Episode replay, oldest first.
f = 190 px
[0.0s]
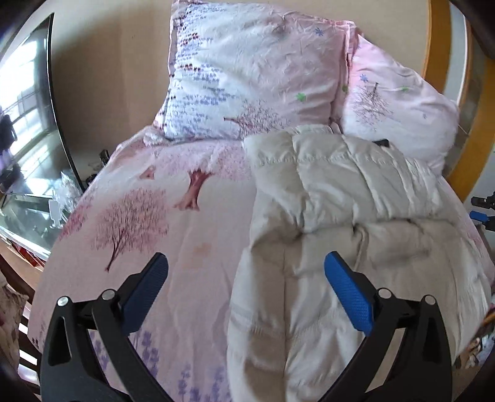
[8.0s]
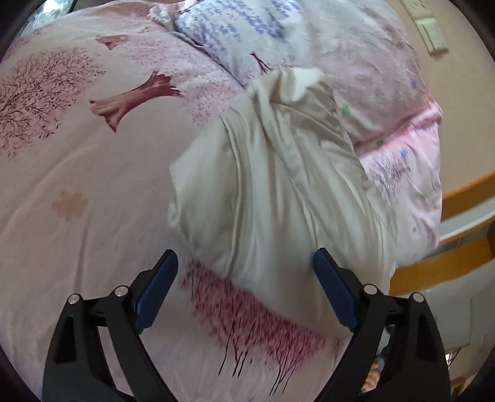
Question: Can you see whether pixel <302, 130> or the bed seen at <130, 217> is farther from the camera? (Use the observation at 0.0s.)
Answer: Pixel <302, 130>

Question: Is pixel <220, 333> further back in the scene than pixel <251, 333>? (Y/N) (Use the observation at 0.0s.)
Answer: Y

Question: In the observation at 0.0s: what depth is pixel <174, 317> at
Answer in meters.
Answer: ~0.149 m

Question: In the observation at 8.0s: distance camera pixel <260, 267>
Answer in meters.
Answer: ~0.105 m

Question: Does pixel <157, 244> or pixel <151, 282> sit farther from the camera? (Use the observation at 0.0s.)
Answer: Pixel <157, 244>

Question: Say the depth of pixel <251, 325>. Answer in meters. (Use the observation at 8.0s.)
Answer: ~0.148 m

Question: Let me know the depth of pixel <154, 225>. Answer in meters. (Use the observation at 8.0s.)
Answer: ~0.118 m

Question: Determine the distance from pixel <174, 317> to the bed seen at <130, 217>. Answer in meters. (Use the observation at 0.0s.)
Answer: ~0.153 m

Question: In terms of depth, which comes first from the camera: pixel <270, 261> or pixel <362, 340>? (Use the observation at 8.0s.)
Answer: Pixel <362, 340>

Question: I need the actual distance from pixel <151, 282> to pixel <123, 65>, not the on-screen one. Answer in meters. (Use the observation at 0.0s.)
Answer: ~0.620 m

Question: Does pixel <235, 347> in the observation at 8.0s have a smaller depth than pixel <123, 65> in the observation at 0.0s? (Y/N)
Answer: Y

